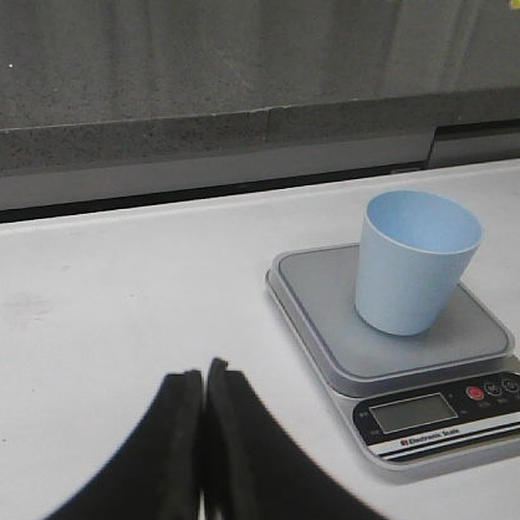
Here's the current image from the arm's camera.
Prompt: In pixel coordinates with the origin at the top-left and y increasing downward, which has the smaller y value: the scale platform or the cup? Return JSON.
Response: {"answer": "the cup"}

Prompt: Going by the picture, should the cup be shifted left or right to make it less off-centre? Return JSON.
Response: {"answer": "left"}

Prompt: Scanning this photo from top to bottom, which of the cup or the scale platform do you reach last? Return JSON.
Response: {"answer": "the scale platform"}

